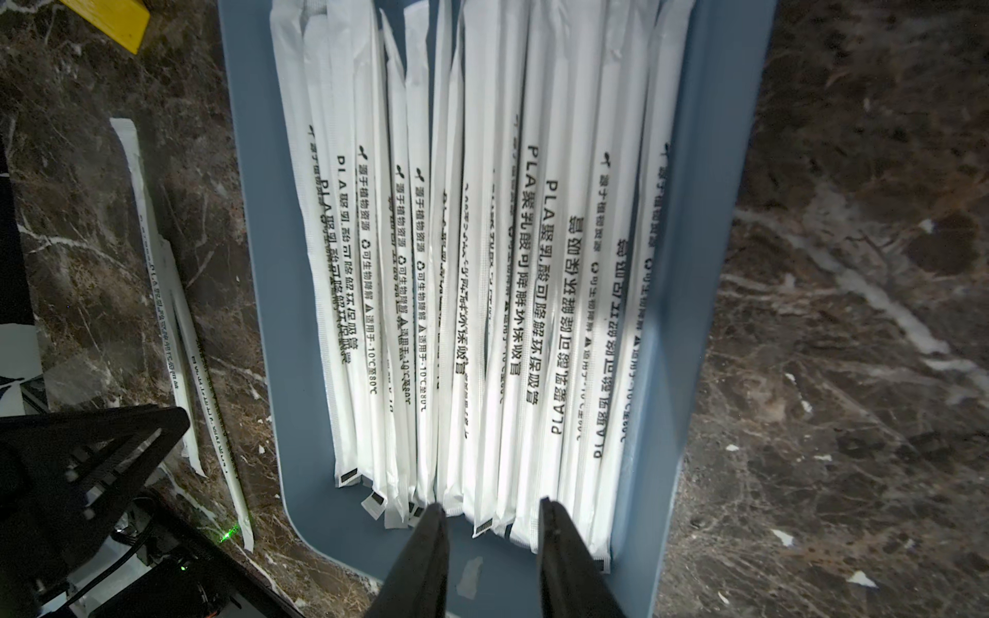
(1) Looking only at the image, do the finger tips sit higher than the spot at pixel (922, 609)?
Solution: yes
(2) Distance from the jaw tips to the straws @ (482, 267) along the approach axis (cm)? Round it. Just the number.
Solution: 9
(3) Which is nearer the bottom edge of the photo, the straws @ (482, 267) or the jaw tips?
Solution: the jaw tips
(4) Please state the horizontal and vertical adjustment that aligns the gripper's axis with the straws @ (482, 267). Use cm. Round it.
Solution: 0 left, 4 up
